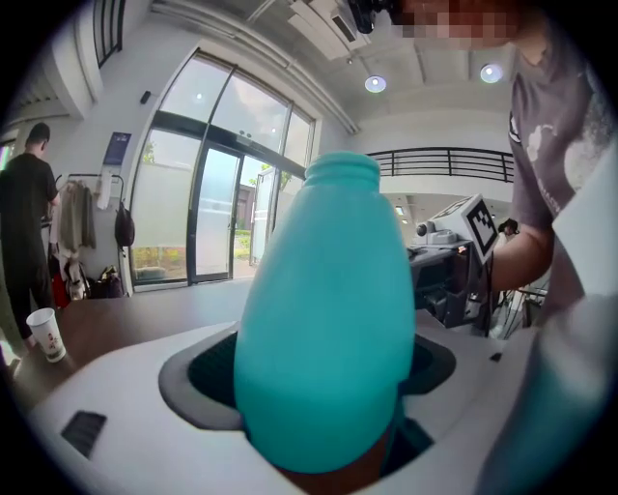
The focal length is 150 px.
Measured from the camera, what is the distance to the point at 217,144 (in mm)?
1876

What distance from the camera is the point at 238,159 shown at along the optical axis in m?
2.212

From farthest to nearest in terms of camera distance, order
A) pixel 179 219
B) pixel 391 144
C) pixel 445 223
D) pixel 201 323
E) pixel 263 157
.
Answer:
pixel 391 144, pixel 263 157, pixel 179 219, pixel 201 323, pixel 445 223

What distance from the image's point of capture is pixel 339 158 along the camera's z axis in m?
0.069

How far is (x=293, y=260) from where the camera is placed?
0.065 m

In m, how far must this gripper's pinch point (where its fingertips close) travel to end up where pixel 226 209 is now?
2.700

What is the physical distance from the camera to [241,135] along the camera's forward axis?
2.085 m

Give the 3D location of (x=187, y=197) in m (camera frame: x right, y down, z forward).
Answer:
(-1.871, -0.777, 1.759)

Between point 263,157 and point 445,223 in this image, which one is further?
point 263,157

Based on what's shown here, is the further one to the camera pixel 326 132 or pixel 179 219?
pixel 326 132

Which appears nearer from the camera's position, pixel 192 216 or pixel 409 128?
pixel 192 216

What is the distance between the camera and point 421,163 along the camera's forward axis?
9.186 feet

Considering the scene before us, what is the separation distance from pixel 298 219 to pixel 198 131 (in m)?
2.951

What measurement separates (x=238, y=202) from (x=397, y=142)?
419.0 cm

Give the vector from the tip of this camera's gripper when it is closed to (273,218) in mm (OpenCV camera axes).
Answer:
(-773, -665, 2793)

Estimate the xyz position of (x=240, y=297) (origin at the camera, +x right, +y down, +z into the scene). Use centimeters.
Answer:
(-25.8, 17.9, 49.2)

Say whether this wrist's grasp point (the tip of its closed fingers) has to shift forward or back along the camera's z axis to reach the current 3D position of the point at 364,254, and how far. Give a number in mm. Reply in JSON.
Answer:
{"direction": "back", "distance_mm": 48}

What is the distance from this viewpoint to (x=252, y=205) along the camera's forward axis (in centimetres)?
300.2

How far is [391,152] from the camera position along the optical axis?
314.8 cm

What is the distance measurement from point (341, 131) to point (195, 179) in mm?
4193

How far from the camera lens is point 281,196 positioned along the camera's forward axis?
3.051m

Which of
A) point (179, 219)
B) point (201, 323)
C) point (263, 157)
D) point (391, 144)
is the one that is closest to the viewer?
point (201, 323)

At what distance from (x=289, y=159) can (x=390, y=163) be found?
2.604m

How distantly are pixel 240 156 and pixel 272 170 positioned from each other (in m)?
0.737

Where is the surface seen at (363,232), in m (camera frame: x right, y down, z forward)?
(0.024, -0.007, 0.064)

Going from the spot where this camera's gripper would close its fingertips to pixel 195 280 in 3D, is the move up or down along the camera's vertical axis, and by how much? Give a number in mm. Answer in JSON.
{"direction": "down", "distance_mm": 467}

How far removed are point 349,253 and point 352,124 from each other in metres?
5.077
